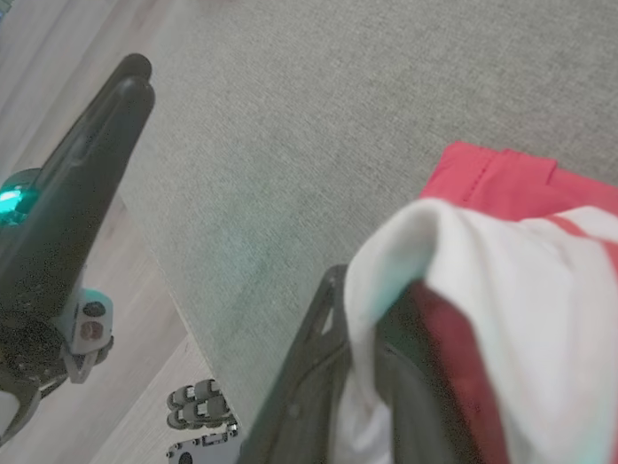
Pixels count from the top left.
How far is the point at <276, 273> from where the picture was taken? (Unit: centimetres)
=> 23.7 centimetres
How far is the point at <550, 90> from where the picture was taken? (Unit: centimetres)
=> 15.5 centimetres
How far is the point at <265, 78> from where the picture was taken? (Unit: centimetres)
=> 28.9 centimetres
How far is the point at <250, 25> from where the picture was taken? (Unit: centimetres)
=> 32.2 centimetres
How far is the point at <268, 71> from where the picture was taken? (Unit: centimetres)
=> 28.8 centimetres
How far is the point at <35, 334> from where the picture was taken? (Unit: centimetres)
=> 14.9 centimetres
